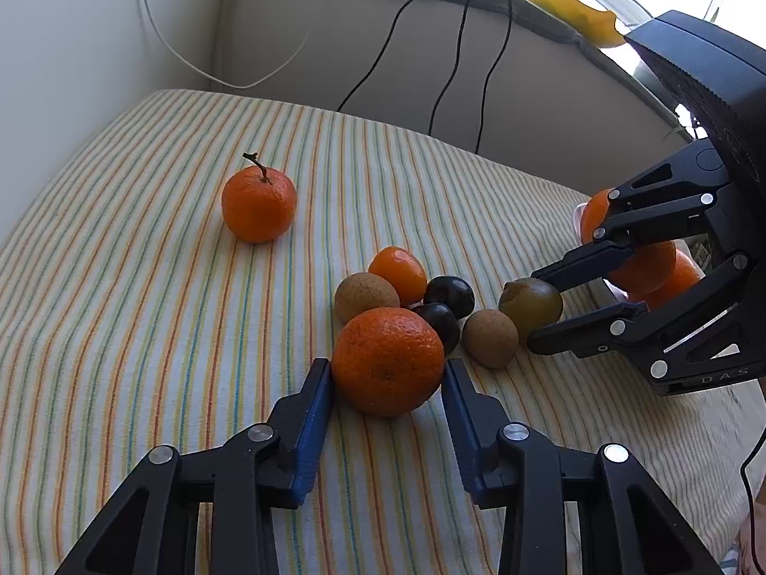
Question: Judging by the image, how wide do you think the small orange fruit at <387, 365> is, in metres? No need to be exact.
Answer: 0.04 m.

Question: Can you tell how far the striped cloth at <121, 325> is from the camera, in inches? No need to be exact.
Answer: 4 in.

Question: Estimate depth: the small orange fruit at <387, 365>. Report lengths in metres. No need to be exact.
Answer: 0.10 m.

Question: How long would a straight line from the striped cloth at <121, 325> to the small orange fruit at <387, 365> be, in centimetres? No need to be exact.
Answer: 11 cm.

